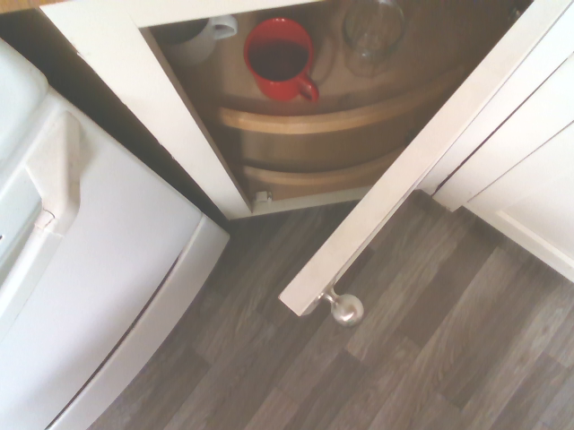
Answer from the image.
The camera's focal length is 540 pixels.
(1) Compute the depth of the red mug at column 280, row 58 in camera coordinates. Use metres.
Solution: 0.748
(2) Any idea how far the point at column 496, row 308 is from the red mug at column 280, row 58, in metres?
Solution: 0.712
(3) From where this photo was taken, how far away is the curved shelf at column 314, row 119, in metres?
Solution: 0.737
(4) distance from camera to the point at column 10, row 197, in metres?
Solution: 0.447
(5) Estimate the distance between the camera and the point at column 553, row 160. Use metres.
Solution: 0.746
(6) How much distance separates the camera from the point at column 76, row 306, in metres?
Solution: 0.646
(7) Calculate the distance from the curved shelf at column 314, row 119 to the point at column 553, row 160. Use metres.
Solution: 0.330
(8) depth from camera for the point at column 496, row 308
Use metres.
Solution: 1.131
